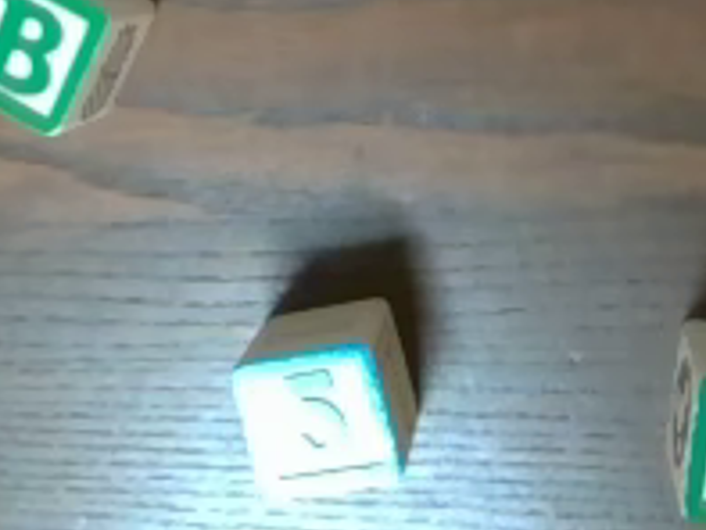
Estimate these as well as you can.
[INFO] distance from camera to the surface at (x=241, y=488): 28.2cm.
[INFO] estimated depth of the surface at (x=223, y=105): 25.7cm.
[INFO] the surface at (x=1, y=245) to the surface at (x=59, y=363) straight line: 3.2cm.
[INFO] the surface at (x=446, y=420) distance from lens: 27.0cm.
[INFO] the surface at (x=378, y=51) depth value: 24.9cm.
